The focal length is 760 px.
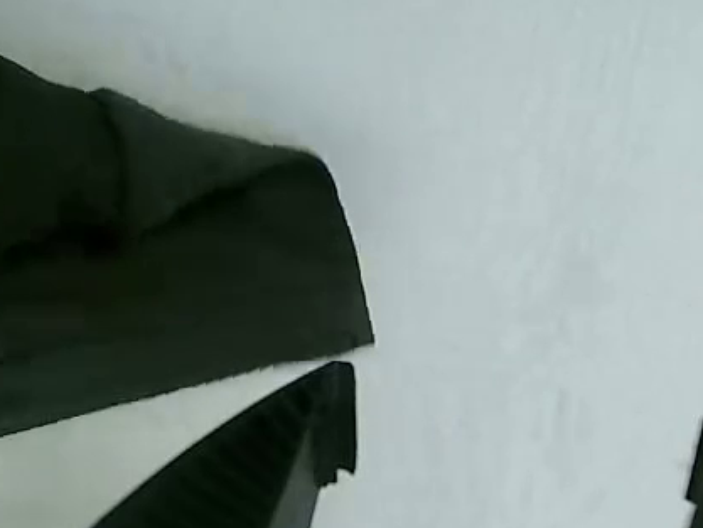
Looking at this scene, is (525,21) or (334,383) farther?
(525,21)

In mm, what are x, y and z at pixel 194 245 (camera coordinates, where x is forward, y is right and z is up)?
(199, -40, 5)

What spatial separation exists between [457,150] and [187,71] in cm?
7.4

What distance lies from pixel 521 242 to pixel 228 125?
0.280 feet

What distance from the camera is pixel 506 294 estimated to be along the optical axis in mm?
208

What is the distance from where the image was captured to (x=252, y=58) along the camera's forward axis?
205mm

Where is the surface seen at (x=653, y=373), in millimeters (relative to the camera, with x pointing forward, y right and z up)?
(211, 86, -31)

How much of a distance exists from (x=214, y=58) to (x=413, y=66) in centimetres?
5.3

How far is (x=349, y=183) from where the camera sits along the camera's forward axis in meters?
0.21

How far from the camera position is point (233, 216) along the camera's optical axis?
0.655 ft

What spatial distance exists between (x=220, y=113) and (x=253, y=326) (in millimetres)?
57

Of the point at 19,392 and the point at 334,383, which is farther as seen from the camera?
the point at 19,392

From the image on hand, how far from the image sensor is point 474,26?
0.21 metres

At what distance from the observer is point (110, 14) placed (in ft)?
0.66

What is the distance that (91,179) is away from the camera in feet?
0.61

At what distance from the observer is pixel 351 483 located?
0.20 meters

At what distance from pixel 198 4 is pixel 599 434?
0.16 m

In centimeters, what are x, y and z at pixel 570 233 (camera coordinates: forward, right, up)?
(21.0, 6.1, 0.9)

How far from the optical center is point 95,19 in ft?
0.66

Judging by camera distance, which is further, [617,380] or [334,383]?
[617,380]

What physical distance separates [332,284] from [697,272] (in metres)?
0.10
